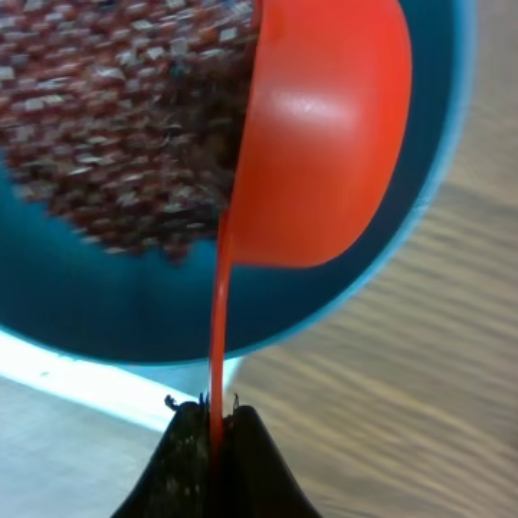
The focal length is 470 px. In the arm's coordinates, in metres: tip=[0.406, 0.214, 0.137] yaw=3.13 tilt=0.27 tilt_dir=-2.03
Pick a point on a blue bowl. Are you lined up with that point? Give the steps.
Blue bowl: at (115, 310)
Where the gripper would land: (212, 352)
Offset right in the picture: about -0.030 m
Offset up in the picture: about 0.006 m
Picture right, in the arm's axes = (cos(yaw), sin(yaw)) = (cos(3.13), sin(3.13)) = (-1.000, 0.012)
Picture up, in the arm's axes = (-sin(yaw), cos(yaw)) = (-0.012, -1.000)
Move = offset right * picture right + offset up * picture up = -0.030 * (-1.000, 0.012) + 0.006 * (-0.012, -1.000) = (0.030, -0.006) m
New position = tip + move = (0.406, 0.214) + (0.030, -0.006) = (0.436, 0.208) m
Distance to move = sqrt(0.030^2 + (-0.006)^2) = 0.031 m
Lined up (within 0.02 m)? 0.031 >= 0.02, so no
